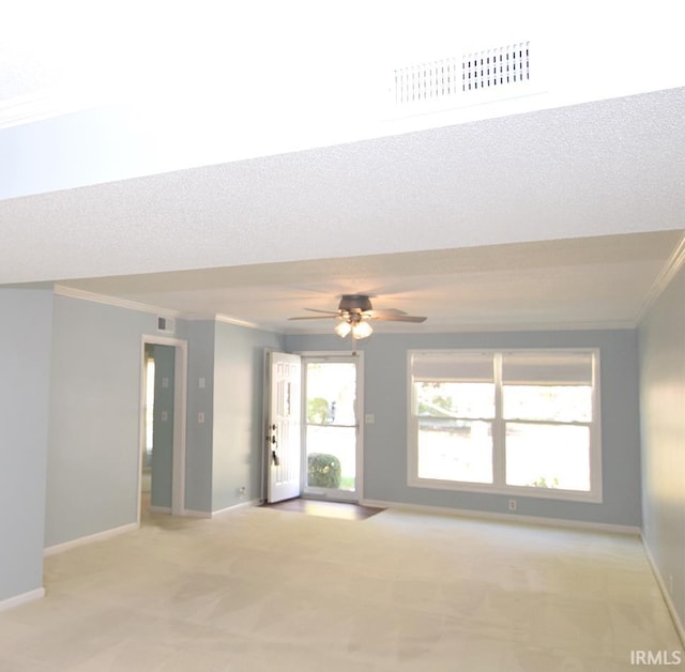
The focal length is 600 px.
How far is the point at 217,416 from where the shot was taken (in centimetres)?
698

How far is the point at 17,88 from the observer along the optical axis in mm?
1696

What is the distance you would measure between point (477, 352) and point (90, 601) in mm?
5021

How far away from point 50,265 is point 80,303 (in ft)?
8.61

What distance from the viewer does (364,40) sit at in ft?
4.54

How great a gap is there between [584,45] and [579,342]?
6.25m

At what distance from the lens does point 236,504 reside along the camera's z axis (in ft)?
23.9

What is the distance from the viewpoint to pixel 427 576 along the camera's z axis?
4.86m

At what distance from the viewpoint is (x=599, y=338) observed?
6.88 metres

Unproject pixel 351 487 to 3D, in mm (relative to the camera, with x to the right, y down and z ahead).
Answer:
(123, 2048, 8102)

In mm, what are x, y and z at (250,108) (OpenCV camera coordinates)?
(-226, -562, 1480)

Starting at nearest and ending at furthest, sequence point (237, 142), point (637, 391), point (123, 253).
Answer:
point (237, 142) → point (123, 253) → point (637, 391)

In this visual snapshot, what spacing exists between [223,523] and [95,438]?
1.73m

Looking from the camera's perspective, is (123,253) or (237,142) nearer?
(237,142)

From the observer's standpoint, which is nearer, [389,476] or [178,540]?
[178,540]

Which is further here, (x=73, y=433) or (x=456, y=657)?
(x=73, y=433)

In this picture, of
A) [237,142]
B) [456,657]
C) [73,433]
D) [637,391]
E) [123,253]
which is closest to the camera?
[237,142]

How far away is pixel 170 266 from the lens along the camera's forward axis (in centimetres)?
303

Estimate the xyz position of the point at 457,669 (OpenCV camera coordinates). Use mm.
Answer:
(625, 1812, 3256)

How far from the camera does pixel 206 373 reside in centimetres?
698

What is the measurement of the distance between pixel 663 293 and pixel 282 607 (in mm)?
3531

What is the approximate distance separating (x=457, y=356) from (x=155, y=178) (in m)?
6.27

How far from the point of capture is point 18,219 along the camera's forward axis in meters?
2.15
